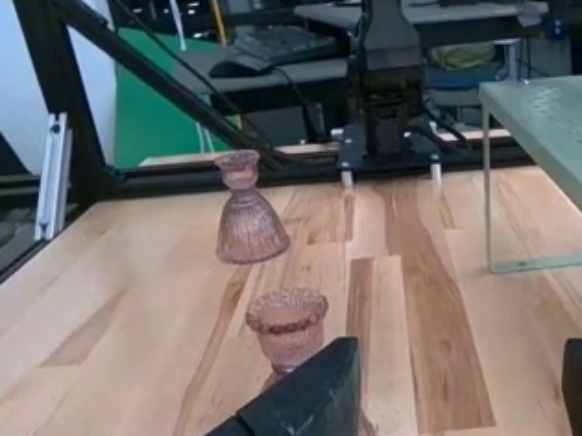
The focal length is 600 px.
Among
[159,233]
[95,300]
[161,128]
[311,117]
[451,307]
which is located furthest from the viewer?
[161,128]

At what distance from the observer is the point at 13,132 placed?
3155 millimetres

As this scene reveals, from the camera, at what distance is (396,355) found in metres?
0.388

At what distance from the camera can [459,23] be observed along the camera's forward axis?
111.8cm

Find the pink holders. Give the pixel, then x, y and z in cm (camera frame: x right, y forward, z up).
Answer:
(252,211), at (-3.2, 56.1, 0.5)

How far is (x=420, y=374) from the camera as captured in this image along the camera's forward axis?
0.364 meters

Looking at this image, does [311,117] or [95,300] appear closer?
[95,300]

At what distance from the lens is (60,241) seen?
0.692 m

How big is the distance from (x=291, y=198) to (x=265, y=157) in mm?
99

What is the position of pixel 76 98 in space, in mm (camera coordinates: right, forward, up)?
(-236, 748, 133)

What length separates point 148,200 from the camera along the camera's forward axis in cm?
77.4

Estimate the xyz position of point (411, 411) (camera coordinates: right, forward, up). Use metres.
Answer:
(0.069, 0.335, -0.112)

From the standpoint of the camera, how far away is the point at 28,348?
1.584 feet

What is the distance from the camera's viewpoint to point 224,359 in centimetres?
42.0

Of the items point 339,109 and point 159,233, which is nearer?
point 159,233

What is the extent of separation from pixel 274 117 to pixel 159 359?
772mm

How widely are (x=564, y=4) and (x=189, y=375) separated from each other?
32.1 cm

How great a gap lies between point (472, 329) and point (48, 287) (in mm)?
384
